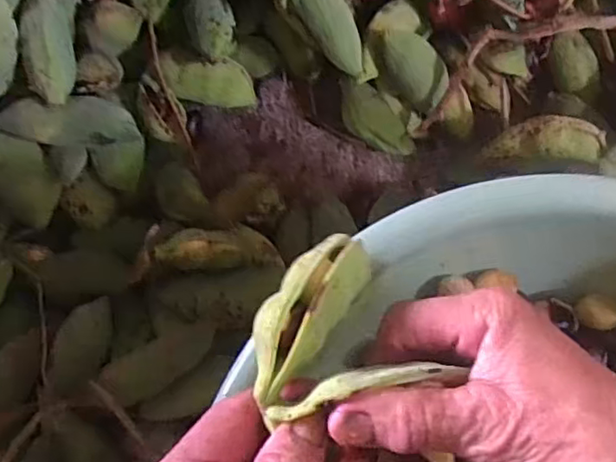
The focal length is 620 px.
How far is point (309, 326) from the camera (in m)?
0.229
